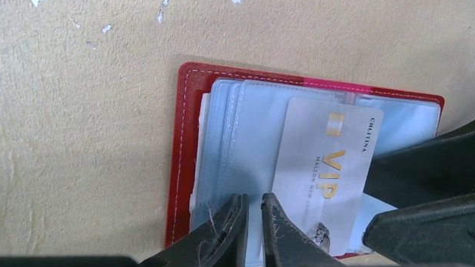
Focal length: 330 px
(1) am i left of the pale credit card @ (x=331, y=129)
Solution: yes
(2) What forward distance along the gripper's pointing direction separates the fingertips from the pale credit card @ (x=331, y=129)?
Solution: about 31 millimetres
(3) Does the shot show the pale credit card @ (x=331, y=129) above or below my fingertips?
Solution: above
